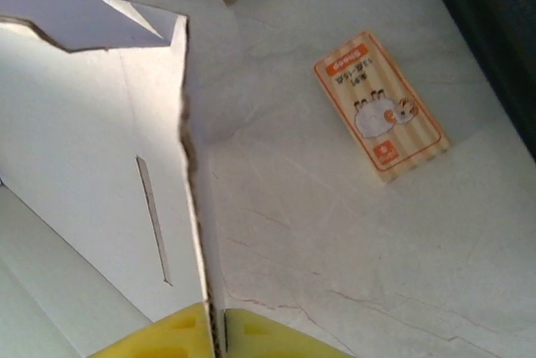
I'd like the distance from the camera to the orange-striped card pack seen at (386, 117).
15.8 centimetres.

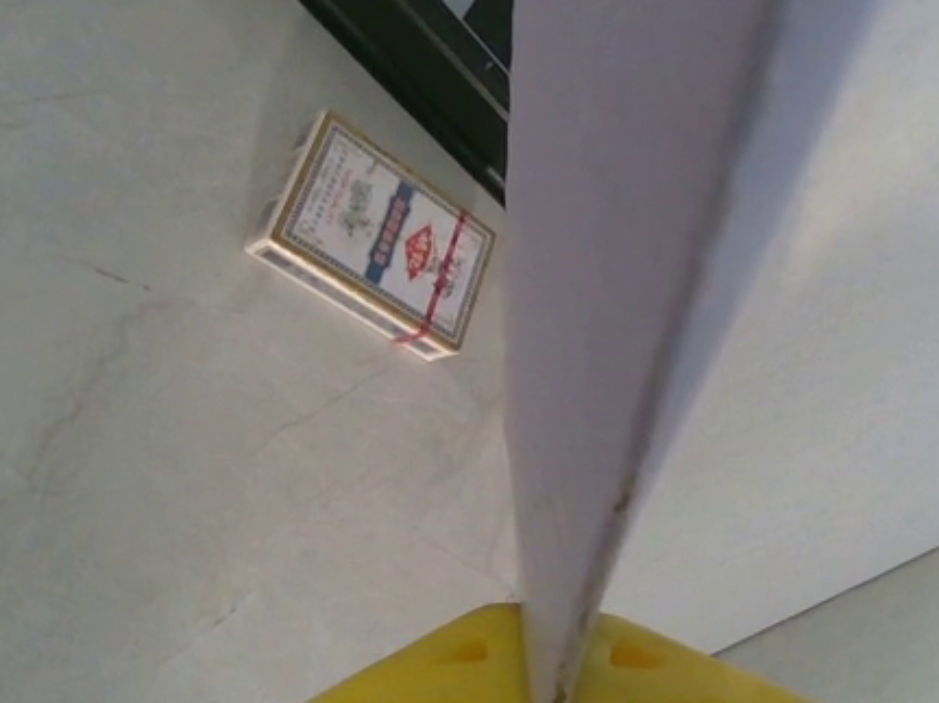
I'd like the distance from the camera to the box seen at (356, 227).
31.6 centimetres.

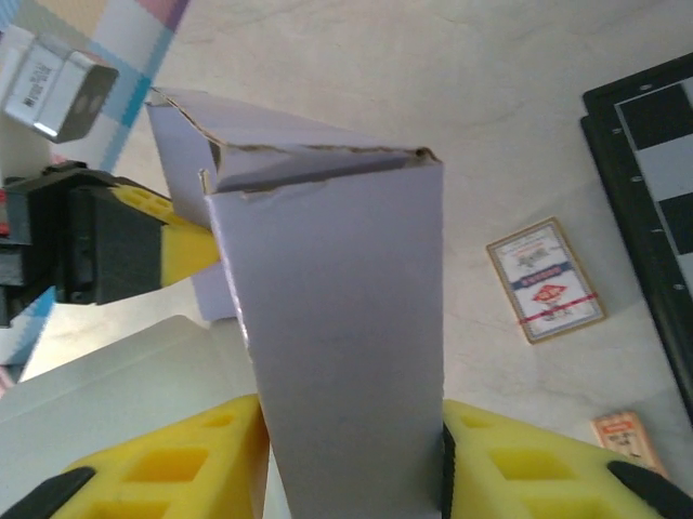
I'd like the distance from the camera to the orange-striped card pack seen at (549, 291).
32.8 centimetres.

